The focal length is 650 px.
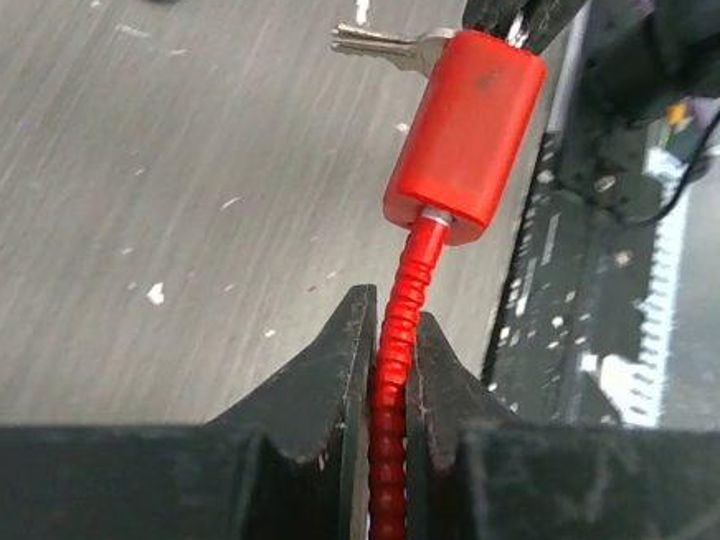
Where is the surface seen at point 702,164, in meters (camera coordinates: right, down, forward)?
(0.275, -0.084, 0.501)

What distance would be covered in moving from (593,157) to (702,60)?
0.10m

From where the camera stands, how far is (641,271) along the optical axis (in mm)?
455

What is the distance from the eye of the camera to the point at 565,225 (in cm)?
44.3

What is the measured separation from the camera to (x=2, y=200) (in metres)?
0.33

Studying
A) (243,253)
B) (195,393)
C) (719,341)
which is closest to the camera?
(195,393)

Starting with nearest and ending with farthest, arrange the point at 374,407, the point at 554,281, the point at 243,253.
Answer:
the point at 374,407, the point at 243,253, the point at 554,281

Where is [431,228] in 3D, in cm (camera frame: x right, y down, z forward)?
(1.2, -0.7, 10.8)

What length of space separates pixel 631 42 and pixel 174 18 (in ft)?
0.99

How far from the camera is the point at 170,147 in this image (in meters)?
0.36

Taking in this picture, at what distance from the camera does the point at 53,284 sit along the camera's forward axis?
330mm

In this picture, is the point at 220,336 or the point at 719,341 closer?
the point at 220,336

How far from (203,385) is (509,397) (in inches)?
7.21

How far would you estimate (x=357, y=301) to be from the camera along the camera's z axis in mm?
146

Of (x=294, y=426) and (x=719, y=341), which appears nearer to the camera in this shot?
(x=294, y=426)

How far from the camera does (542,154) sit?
0.45 metres

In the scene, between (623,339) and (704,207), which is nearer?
(623,339)

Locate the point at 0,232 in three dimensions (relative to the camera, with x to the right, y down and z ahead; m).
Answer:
(-0.178, -0.019, 0.327)

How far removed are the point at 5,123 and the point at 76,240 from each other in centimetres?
7.2

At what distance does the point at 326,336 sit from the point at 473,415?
4.2 centimetres

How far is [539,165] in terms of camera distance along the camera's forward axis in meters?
0.45

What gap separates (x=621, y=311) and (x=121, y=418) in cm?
32.3

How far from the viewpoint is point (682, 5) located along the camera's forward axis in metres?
0.36
